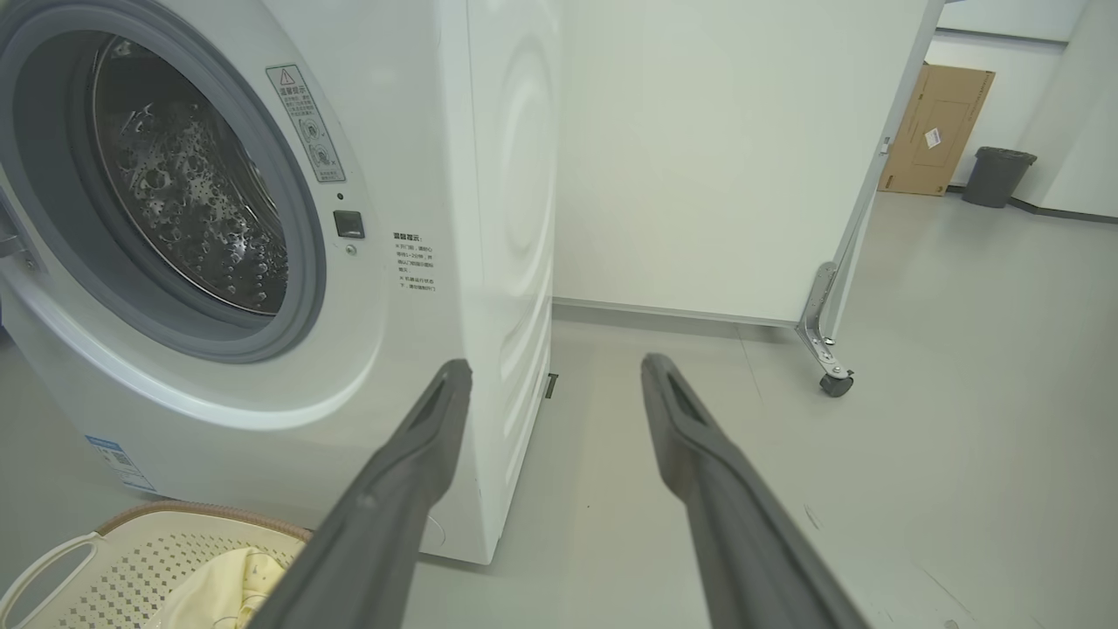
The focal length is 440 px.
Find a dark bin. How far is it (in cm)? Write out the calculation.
Pixel: (997, 175)
Edges: (973, 169), (1018, 184)
Apparent size = √((1018 - 973)² + (184 - 169)²) = 47 px
Physical size ≈ 24.3 cm
Depth = focal length × physical size / apparent size = 440 × 24.3 / 47 = 227.5 cm
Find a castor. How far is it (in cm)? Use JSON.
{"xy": [835, 384], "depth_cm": 85.6}
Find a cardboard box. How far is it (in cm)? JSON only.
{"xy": [935, 132], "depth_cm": 228.0}
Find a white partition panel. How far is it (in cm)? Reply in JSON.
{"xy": [716, 158], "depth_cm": 83.3}
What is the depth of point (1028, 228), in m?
1.958
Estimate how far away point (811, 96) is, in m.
0.763
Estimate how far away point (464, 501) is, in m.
0.457
